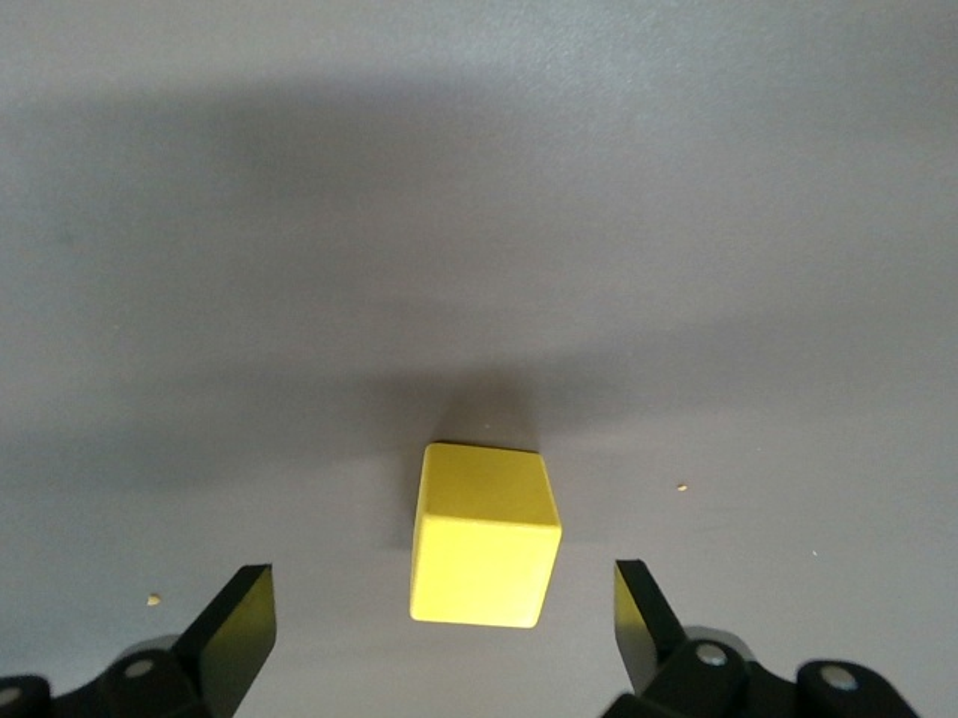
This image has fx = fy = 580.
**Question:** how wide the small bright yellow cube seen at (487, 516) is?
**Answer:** Close to 51mm.

